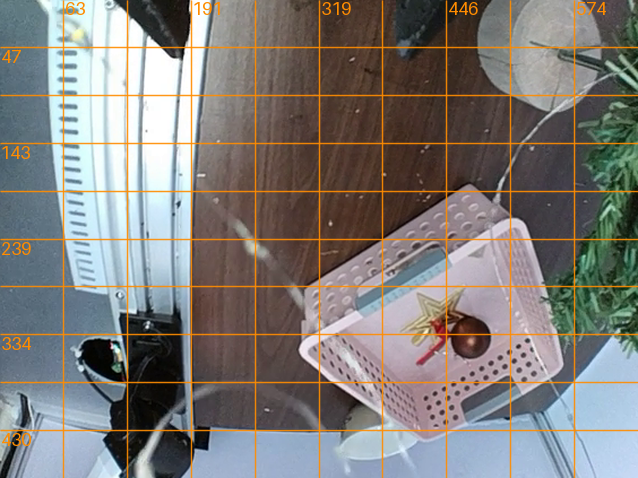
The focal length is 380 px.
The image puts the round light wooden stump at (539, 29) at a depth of 8.2 in.
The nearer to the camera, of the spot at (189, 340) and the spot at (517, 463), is the spot at (189, 340).
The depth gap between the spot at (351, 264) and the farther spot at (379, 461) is 9.4 in.
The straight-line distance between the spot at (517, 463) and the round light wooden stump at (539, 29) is 30.3 in.
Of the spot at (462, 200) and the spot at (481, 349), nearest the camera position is the spot at (462, 200).
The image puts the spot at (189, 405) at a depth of 18.9 in.
